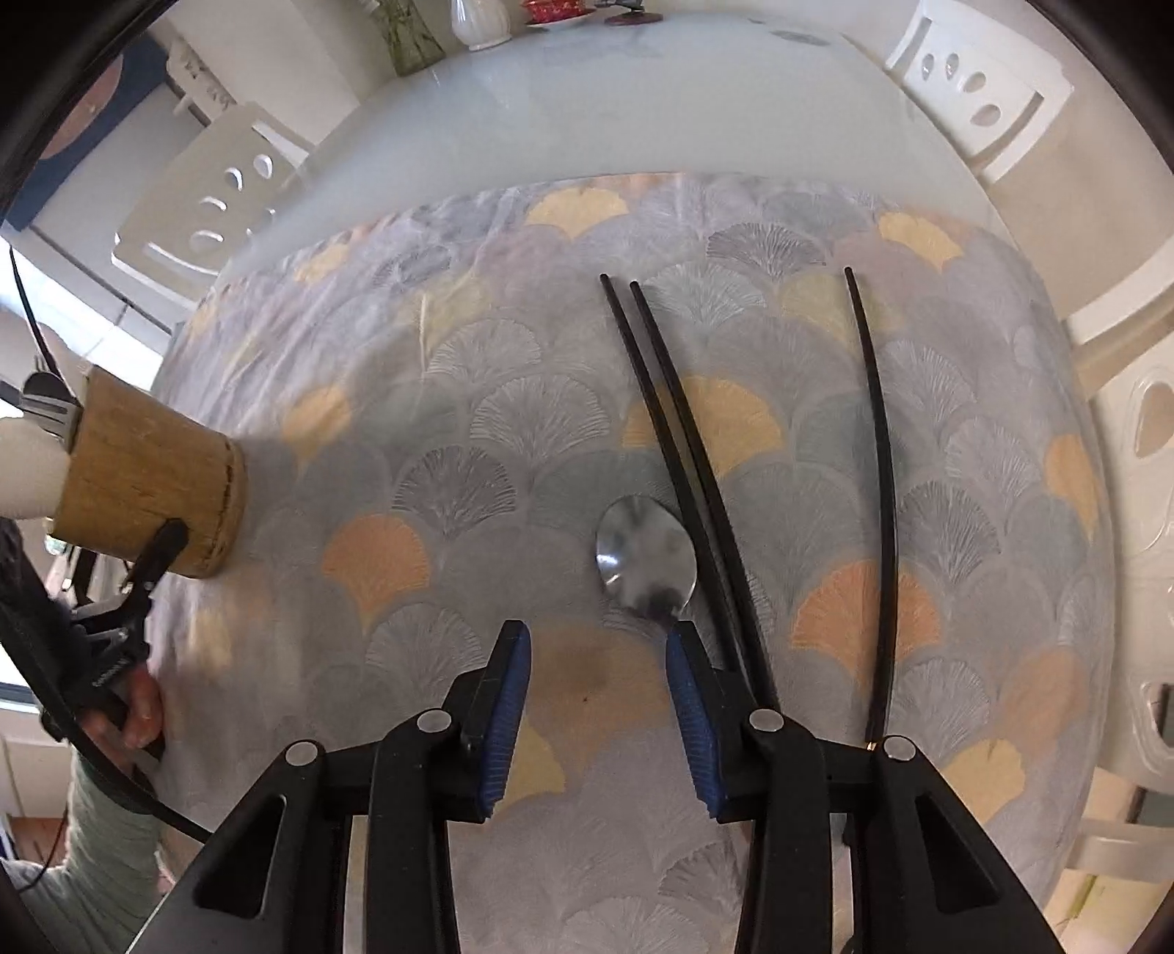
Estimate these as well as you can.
1. Give me the range from the camera to the fan-patterned tablecloth at 456,456.
about 18.4 cm
